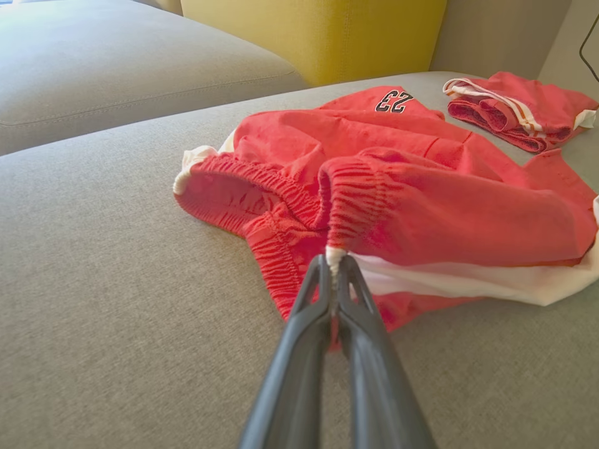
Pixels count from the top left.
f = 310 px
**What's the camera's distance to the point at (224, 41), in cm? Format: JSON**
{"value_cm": 71.2}

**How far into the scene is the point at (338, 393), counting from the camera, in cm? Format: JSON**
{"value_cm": 13.3}

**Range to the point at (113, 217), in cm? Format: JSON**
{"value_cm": 21.4}

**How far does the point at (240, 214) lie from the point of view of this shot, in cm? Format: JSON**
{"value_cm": 19.3}

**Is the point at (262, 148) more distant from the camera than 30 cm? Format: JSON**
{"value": false}

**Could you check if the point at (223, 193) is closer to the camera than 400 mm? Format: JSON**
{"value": true}

